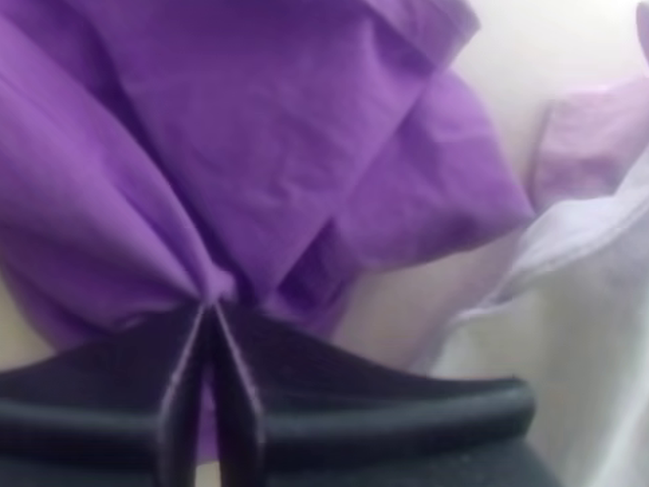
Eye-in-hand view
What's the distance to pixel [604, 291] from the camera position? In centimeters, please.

Approx. 11.0 centimeters.

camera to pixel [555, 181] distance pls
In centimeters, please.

Approx. 17.3 centimeters.

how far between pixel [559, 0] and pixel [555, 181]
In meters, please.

Approx. 0.099 meters.

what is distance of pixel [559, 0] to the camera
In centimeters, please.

Approx. 19.0 centimeters.

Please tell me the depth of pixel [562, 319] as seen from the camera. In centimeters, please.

Approx. 12.7 centimeters.

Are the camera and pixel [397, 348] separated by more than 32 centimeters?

Nope.

